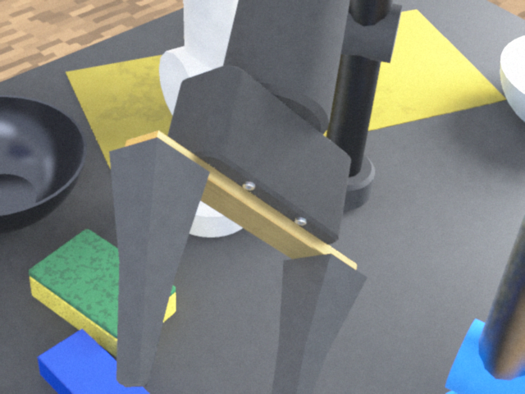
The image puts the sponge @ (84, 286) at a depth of 77.0 centimeters.
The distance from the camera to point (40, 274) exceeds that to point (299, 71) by 39.5 centimeters.
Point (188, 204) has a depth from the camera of 33.6 centimeters.
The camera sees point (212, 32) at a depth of 73.7 centimeters.
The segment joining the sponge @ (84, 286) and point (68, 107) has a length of 29.9 centimeters.
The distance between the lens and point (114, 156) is 34.1 centimeters.
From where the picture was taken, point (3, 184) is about 89.8 centimeters away.
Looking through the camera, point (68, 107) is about 100.3 centimeters away.
